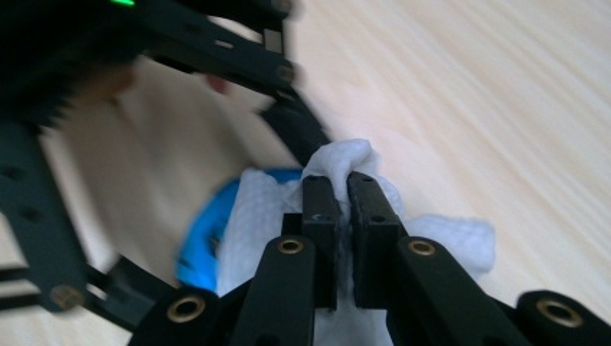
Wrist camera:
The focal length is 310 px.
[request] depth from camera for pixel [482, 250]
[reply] 90mm
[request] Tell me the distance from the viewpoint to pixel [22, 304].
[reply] 75mm
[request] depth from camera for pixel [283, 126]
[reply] 117mm
